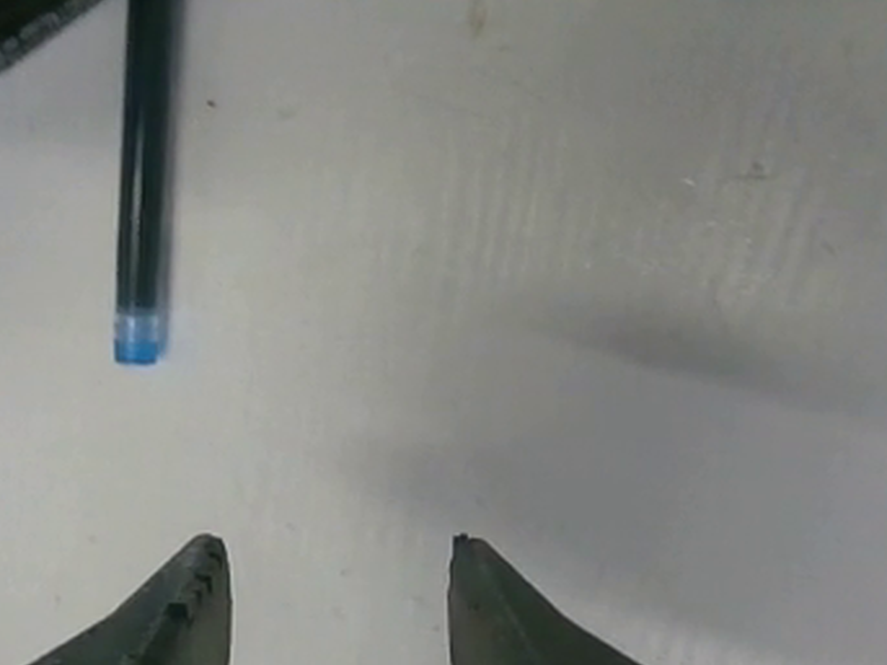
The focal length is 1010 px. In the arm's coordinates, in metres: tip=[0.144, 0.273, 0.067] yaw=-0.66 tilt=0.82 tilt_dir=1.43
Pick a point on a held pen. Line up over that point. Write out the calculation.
Held pen: at (143, 153)
Where the gripper would land: (469, 491)
Offset right in the image ≈ -0.069 m
Offset up in the image ≈ 0.065 m
Image right, in the arm's axes = (cos(yaw), sin(yaw)) = (cos(-0.66), sin(-0.66)) = (0.790, -0.613)
Image up, in the arm's axes = (-sin(yaw), cos(yaw)) = (0.613, 0.790)
Move = offset right * image right + offset up * image up = -0.069 * (0.790, -0.613) + 0.065 * (0.613, 0.790) = (-0.015, 0.094) m
Goal = tip + move = (0.144, 0.273) + (-0.015, 0.094) = (0.129, 0.367) m
Length of the move = sqrt((-0.015)^2 + 0.094^2) = 0.095 m
Lined up before the move (within 0.02 m)? 0.095 >= 0.02, so no
